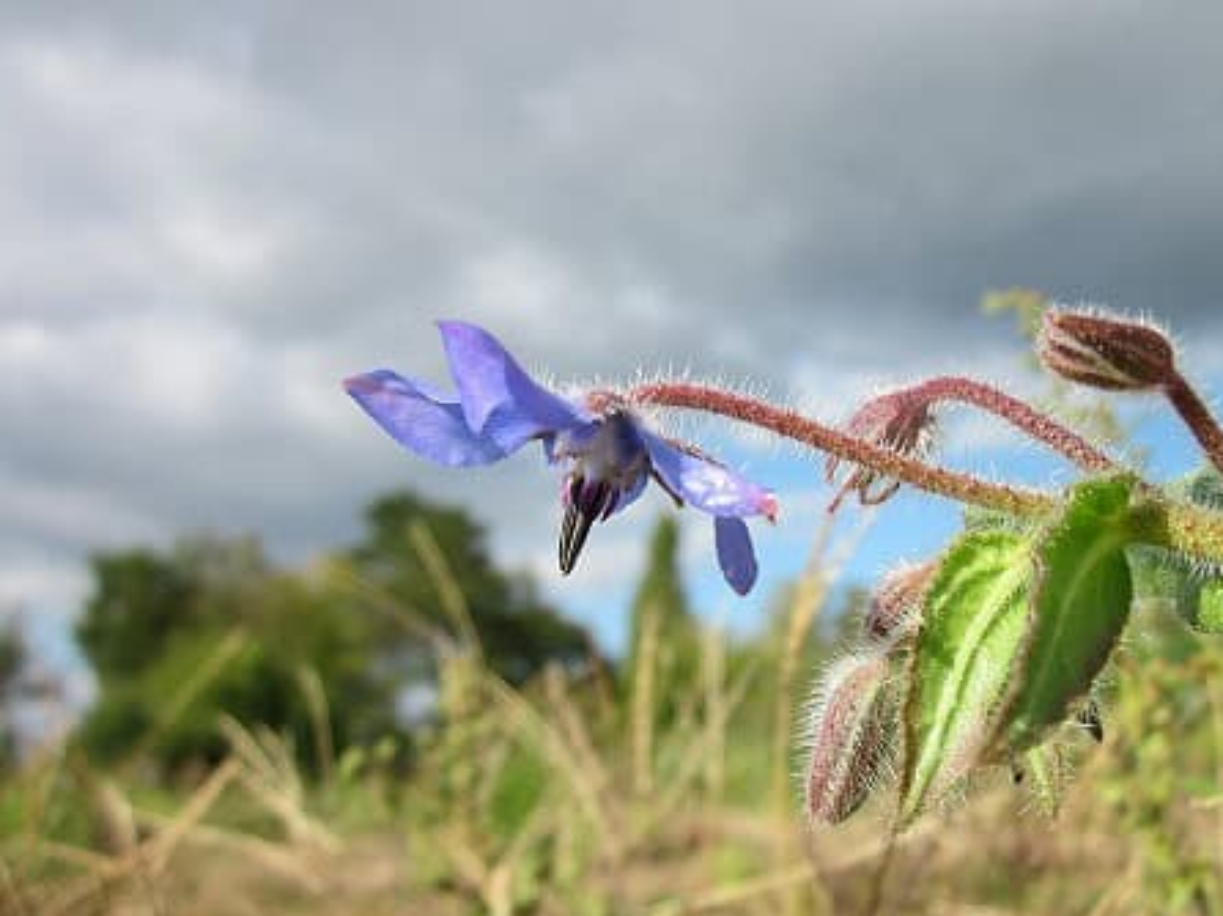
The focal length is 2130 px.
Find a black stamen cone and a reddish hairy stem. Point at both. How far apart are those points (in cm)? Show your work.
Black stamen cone: at (582, 516), depth ≈ 13.1 cm
Reddish hairy stem: at (845, 445), depth ≈ 12.1 cm
Gap in the image plane ≈ 1.6 cm
Depth gap = 13.1 - 12.1 = 1.0 cm
Straight-line distance = √(gap in the image plane² + depth gap²) = √(1.6² + 1.0²) = 1.9 cm
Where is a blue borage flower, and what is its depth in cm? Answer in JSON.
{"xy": [568, 442], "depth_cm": 12.9}
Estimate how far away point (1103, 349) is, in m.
0.123
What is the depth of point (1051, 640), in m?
0.112
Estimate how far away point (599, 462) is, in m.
0.130
